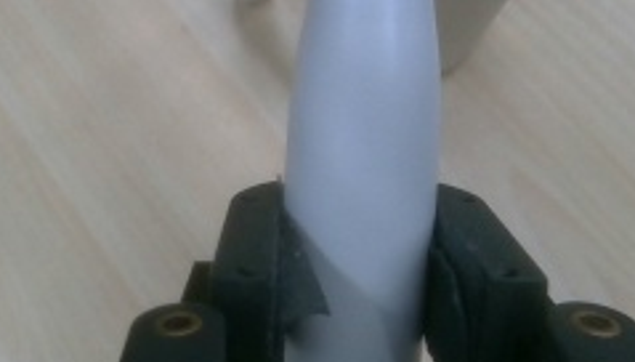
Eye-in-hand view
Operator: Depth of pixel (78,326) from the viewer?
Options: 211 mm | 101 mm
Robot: 211 mm
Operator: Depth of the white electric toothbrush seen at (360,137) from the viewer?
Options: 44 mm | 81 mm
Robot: 81 mm
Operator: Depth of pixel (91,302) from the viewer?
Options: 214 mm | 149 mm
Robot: 214 mm
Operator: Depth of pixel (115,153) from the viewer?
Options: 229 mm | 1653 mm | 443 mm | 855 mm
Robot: 229 mm
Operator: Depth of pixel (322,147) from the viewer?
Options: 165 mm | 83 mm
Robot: 83 mm
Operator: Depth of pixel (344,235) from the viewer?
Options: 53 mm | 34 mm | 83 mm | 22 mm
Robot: 83 mm
